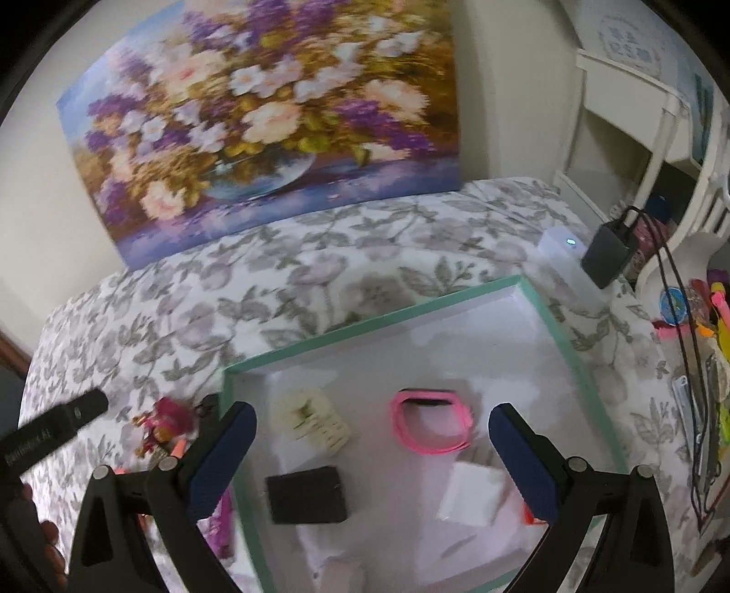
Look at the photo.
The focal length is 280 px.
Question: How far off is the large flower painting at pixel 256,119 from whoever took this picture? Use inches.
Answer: 10.3 inches

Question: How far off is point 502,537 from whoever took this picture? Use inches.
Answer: 5.8 inches

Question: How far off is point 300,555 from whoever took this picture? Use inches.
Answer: 6.1 inches

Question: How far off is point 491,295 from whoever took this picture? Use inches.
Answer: 9.9 inches

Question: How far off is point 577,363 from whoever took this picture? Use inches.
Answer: 7.5 inches

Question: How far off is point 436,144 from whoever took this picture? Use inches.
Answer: 12.5 inches

